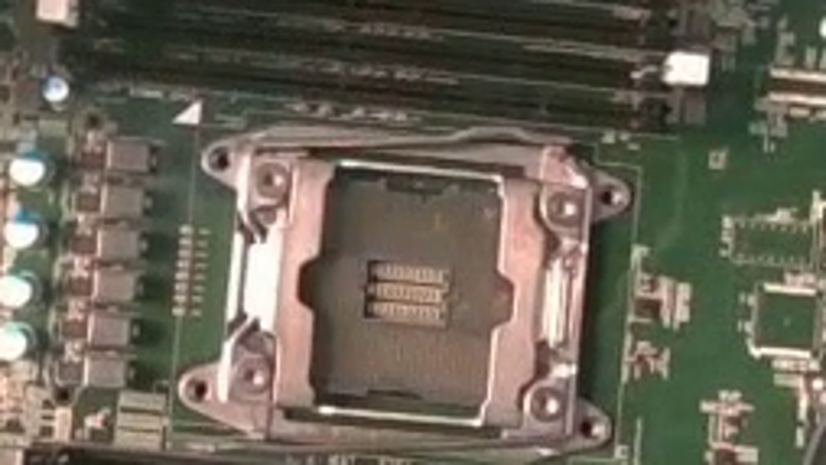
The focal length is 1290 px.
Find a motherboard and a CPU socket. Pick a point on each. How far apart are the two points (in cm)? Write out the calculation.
Motherboard: at (339, 310), depth ≈ 30.6 cm
CPU socket: at (411, 268), depth ≈ 30.7 cm
Difference in the image plane ≈ 2.0 cm
Depth difference = 30.7 − 30.6 = 0.1 cm
Total distance = √(difference in the image plane² + depth difference²) = √(2.0² + 0.1²) = 2.0 cm
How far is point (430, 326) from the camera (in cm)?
30.6
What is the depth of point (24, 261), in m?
0.310
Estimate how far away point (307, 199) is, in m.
0.303
